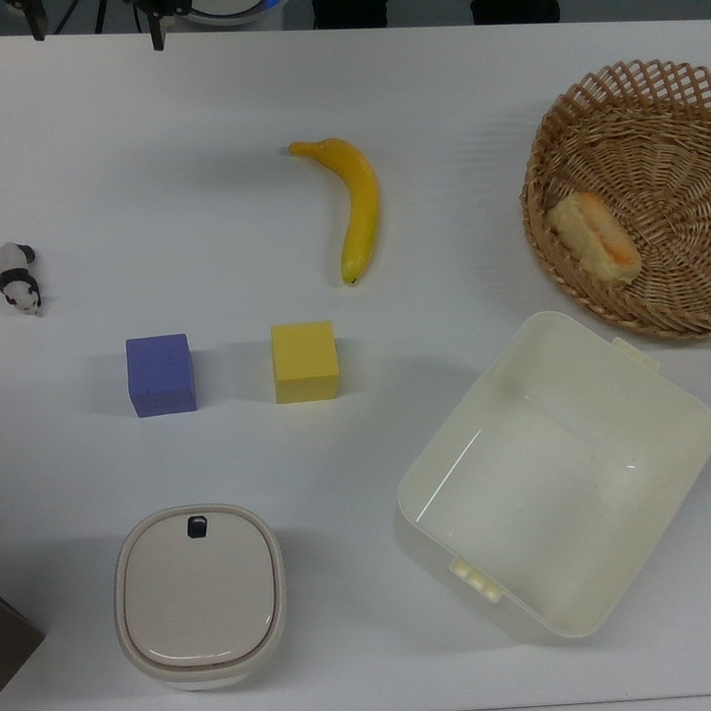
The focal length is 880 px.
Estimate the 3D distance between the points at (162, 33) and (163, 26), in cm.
0.9
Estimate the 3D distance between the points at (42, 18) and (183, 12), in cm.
12.1
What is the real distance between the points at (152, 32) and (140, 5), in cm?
2.9
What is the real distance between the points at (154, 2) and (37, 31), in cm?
10.4
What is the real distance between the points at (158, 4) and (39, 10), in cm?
9.9
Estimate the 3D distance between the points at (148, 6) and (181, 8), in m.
0.024
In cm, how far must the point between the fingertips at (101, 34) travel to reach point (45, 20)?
4.4
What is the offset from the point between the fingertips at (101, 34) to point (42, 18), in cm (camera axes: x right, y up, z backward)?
-4.3, 0.9, 0.9
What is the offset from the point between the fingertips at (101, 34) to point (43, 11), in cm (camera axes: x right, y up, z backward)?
-4.1, 1.4, 1.1
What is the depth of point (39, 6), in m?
0.662
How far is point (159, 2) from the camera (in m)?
0.635
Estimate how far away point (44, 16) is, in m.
0.678
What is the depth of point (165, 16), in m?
0.648
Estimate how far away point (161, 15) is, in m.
0.639
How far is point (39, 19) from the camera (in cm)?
66.9
